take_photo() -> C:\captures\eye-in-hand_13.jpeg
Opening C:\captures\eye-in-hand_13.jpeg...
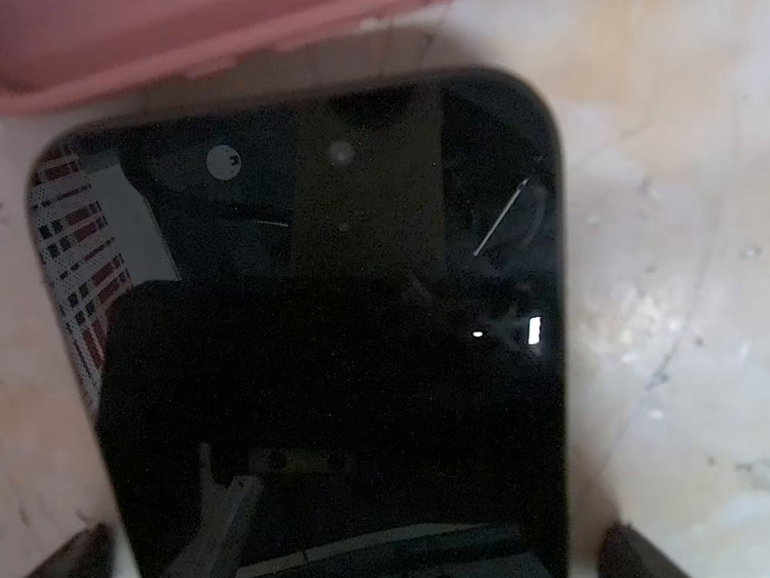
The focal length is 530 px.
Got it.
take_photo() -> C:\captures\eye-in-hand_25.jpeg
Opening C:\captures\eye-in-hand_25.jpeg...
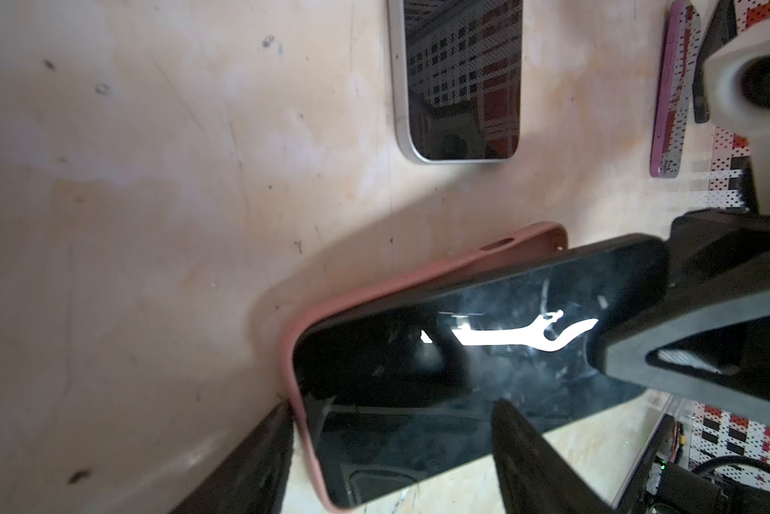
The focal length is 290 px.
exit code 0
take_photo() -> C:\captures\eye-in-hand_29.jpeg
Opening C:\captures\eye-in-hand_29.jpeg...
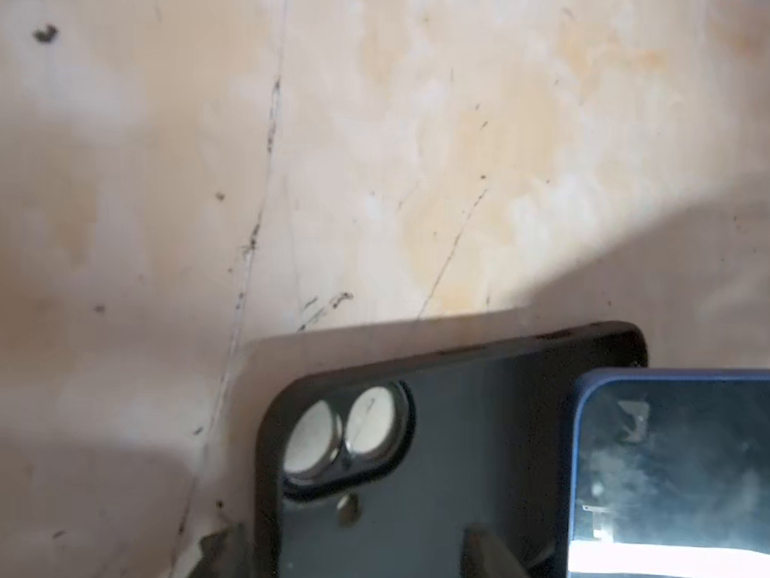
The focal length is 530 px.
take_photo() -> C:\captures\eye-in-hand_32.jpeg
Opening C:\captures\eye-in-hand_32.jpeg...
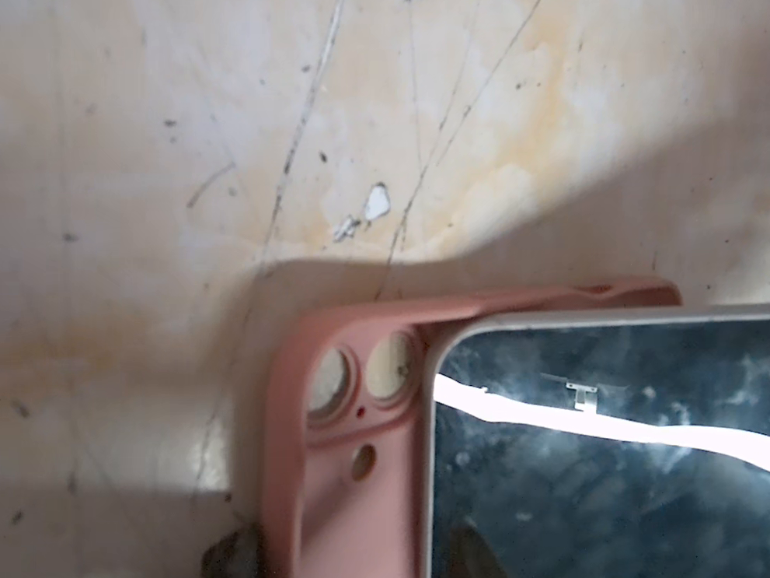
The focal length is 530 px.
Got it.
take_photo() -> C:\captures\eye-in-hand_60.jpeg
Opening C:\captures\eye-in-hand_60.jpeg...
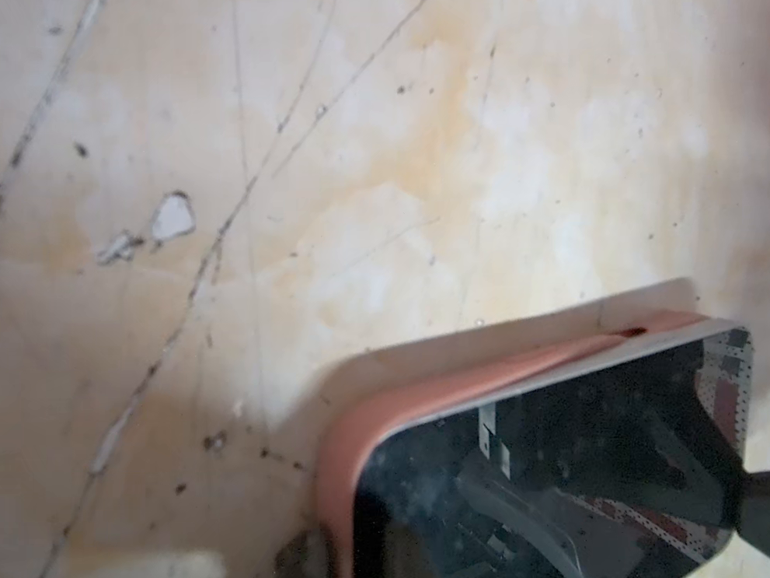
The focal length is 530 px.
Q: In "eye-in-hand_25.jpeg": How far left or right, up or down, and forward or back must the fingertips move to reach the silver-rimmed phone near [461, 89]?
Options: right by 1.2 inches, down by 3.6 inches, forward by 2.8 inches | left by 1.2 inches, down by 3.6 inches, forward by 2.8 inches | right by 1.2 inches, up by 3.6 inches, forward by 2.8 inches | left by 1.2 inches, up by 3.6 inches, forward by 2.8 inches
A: right by 1.2 inches, up by 3.6 inches, forward by 2.8 inches
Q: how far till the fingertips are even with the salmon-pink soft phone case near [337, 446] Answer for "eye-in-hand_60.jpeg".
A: 0.4 inches
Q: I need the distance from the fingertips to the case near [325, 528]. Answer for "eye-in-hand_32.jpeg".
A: 0.5 inches
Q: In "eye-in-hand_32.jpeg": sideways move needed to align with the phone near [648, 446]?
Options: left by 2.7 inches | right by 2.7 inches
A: right by 2.7 inches
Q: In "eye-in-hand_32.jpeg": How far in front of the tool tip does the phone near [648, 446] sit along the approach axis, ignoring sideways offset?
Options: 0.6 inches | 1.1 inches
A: 1.1 inches
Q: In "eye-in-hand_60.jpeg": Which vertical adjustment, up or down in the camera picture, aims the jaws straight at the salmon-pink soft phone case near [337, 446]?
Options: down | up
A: up
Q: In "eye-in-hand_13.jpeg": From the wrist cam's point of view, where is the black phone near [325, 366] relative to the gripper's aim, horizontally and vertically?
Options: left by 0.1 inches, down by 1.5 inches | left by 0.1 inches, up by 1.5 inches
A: left by 0.1 inches, up by 1.5 inches
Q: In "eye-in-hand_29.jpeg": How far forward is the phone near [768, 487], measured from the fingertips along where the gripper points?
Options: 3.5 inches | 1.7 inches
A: 1.7 inches
